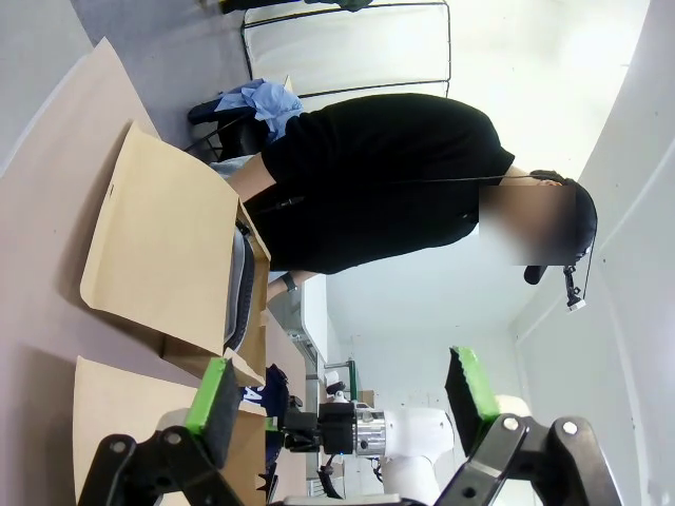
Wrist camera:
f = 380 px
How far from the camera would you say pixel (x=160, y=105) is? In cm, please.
Approximately 164.9 centimetres.
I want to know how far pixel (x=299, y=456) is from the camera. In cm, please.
105.0 centimetres from the camera.
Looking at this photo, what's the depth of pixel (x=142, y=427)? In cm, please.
28.3 centimetres or so.
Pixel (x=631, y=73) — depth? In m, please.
The camera is 2.107 metres from pixel (x=631, y=73).
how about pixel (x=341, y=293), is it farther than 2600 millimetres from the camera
yes
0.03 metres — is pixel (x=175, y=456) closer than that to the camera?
no
